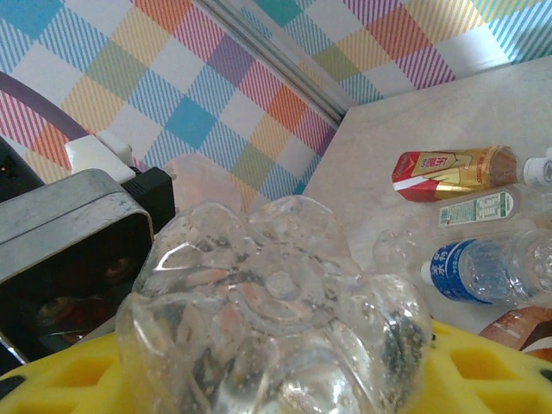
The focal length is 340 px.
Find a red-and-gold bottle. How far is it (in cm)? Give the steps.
Position in the image: (448, 171)
Edge pixels: (470, 149), (473, 191)
Apparent size = √((473 - 470)² + (191 - 149)²) = 42 px
Actual size ≈ 5.2 cm
Distance = focal length × actual size / apparent size = 340 × 5.2 / 42 = 42.1 cm
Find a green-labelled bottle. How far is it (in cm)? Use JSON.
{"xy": [479, 207], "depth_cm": 36.3}
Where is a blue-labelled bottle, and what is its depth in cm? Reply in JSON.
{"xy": [492, 267], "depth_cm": 29.6}
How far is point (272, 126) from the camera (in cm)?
83.6
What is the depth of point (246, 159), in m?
0.812
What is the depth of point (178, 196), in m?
0.499
